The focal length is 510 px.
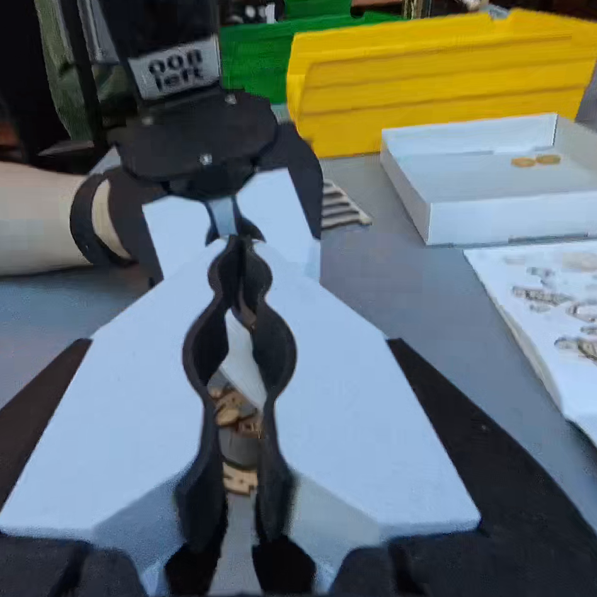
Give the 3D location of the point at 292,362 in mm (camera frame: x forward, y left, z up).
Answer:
(91, 2, -11)

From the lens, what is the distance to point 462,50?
487mm

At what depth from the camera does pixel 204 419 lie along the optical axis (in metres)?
0.078

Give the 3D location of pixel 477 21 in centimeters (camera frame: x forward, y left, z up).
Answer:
(65.8, -22.1, 35.1)

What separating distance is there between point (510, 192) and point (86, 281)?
35.1 centimetres

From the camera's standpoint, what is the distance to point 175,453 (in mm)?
73

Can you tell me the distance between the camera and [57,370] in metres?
0.085

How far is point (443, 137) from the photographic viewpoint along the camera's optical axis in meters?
0.513

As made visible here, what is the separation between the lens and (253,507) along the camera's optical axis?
20.7cm

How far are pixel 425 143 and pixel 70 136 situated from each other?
43.10 inches

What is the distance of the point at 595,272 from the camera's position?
33.5 centimetres

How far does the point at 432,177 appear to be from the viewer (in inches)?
18.98
